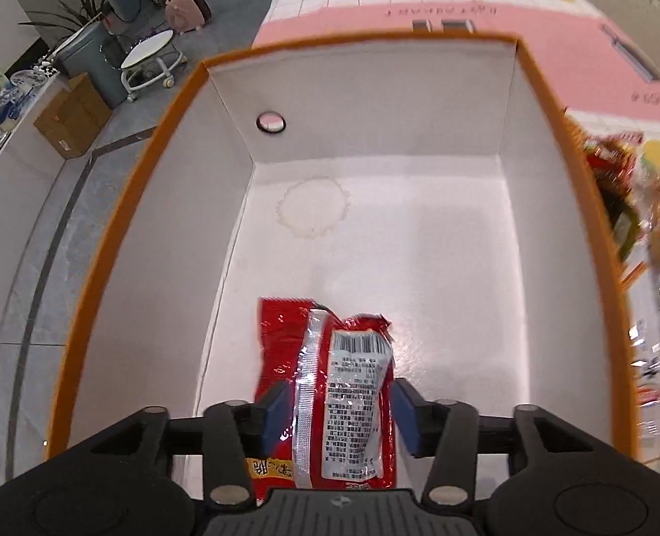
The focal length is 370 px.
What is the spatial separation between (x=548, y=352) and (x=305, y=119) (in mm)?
222

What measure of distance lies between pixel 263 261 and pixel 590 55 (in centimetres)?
48.1

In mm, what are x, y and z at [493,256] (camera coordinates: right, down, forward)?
(112, -9, 237)

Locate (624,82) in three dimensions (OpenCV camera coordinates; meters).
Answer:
(0.357, -0.241, 0.306)

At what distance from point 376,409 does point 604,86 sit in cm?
43.3

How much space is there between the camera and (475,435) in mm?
77

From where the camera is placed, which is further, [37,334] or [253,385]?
[37,334]

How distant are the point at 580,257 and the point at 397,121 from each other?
0.167 meters

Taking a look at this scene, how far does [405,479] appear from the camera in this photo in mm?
182

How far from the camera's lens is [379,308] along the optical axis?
23.6 centimetres

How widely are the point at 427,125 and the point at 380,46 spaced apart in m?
0.071

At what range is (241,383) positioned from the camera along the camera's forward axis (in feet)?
0.752

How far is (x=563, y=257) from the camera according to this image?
0.495 ft

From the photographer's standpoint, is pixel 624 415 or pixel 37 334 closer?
pixel 624 415

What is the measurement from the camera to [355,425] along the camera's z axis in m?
0.178

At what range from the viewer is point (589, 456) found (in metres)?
0.057

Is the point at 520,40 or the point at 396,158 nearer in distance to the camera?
the point at 520,40

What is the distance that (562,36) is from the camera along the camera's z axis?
36.7 cm

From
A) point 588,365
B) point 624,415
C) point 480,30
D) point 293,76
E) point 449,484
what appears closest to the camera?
point 449,484

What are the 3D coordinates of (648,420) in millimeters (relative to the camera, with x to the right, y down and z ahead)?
(192, 87, 148)

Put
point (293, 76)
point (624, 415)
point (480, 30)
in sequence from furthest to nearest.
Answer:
point (480, 30), point (293, 76), point (624, 415)

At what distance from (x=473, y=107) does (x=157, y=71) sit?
1506 mm

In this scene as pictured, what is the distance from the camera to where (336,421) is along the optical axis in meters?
0.180
